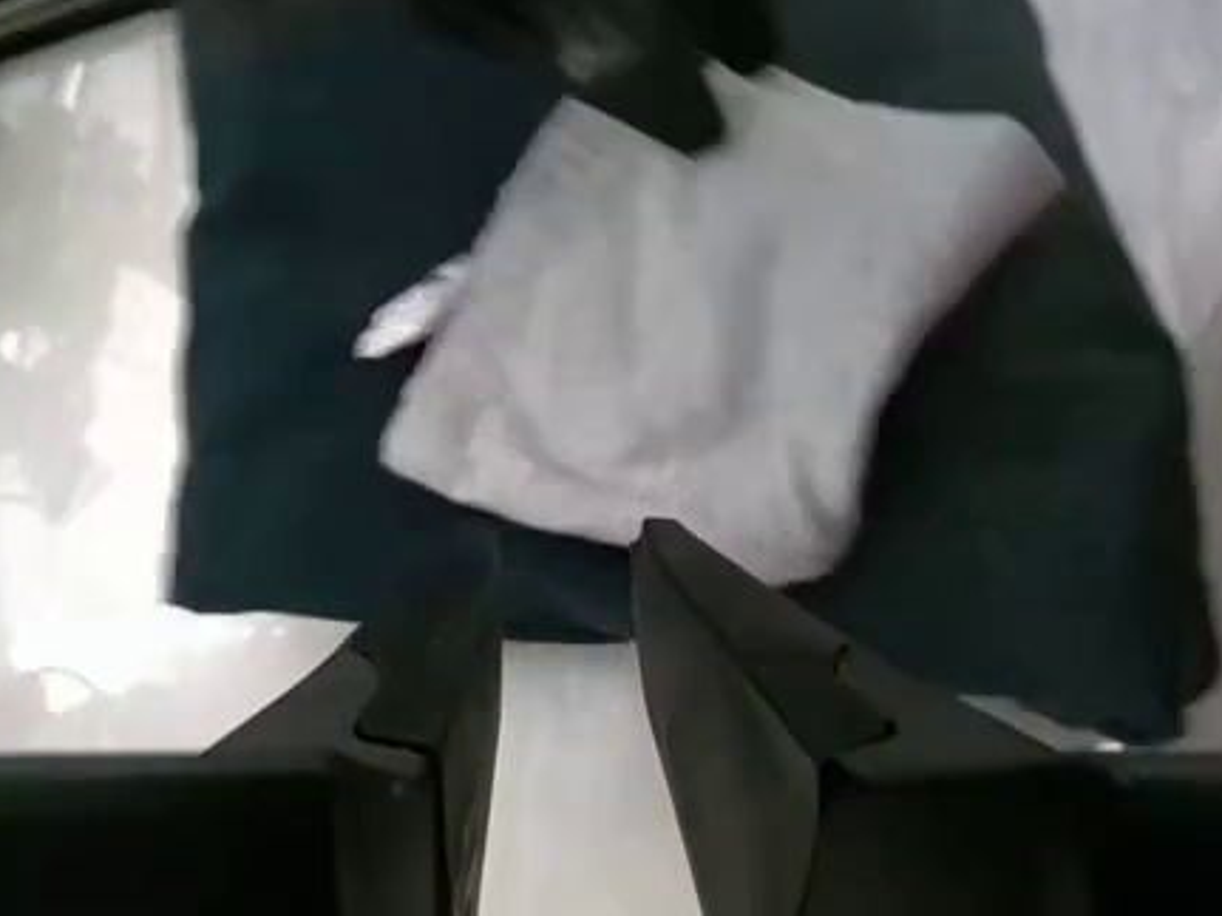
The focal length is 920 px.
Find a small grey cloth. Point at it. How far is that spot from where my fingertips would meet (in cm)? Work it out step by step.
Where the fingertips would meet: at (565, 566), depth ~ 10.9 cm
Small grey cloth: at (707, 296), depth ~ 20.9 cm
Ahead = object depth - fingertip depth = 20.9 - 10.9 = 10.0 cm
Right of the fingertips ~ 4.2 cm
Down from the fingertips ~ -4.4 cm
Straight-line distance = sqrt(ahead**2 + right**2 + down**2) = sqrt(10.0**2 + 4.2**2 + (-4.4)**2) = 11.7 cm
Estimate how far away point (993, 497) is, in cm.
19.8
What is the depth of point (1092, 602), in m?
0.187
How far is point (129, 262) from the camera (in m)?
0.425
